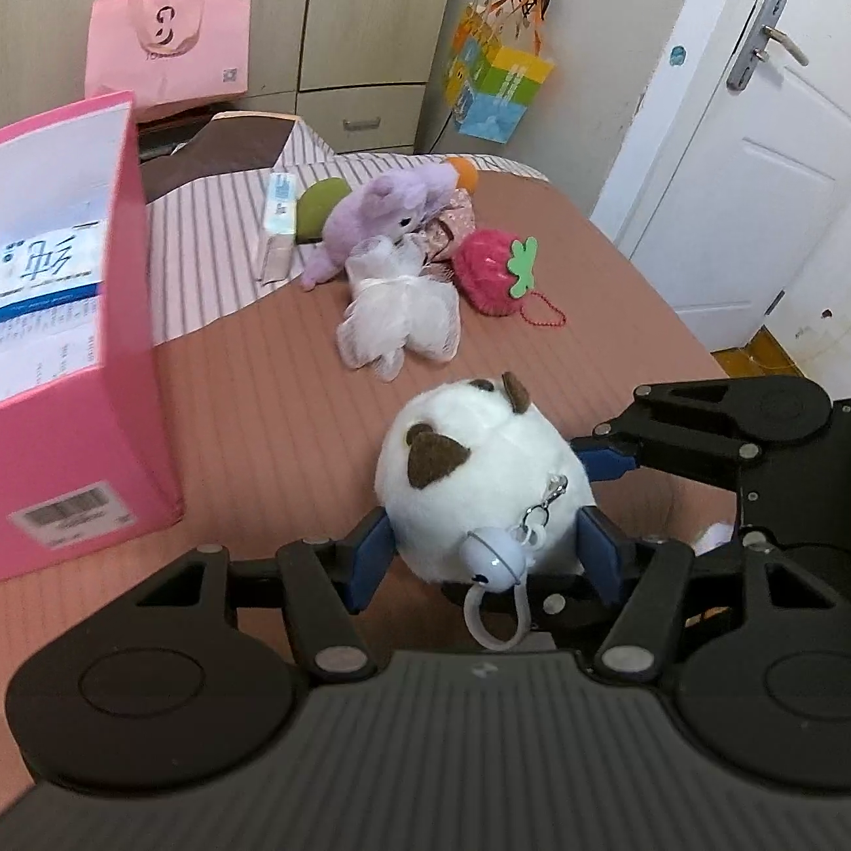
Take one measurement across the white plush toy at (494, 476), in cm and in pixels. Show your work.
Actual size ≈ 7.1 cm
Edges: (375, 487), (583, 468)
Apparent size = √((583 − 375)² + (487 − 468)²) = 209 px
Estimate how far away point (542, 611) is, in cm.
14.2
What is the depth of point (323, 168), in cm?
39.9
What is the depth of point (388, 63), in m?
0.948
